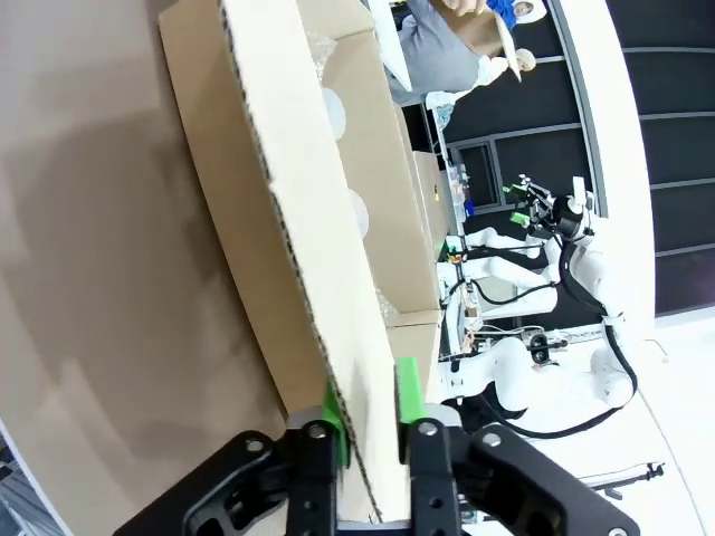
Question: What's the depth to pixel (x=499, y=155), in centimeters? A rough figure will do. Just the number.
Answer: 461

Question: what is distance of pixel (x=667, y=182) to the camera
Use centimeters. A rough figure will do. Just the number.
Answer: 392

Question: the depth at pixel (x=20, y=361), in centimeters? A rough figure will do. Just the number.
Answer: 12

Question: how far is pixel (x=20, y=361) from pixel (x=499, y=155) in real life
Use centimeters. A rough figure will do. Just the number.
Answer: 509

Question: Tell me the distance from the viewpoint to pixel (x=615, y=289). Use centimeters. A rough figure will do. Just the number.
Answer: 81

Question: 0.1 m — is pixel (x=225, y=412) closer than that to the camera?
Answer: no

